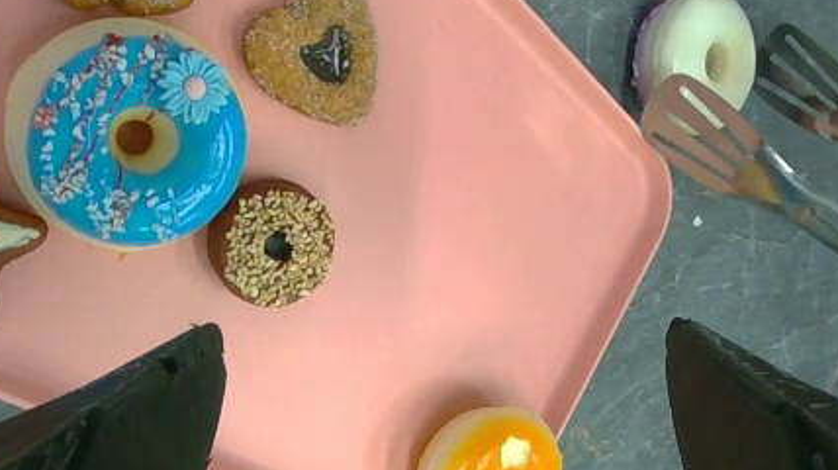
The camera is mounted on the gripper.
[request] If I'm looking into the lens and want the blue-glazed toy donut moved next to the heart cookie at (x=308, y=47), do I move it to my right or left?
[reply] left
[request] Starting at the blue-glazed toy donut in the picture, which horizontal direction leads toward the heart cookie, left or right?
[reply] right
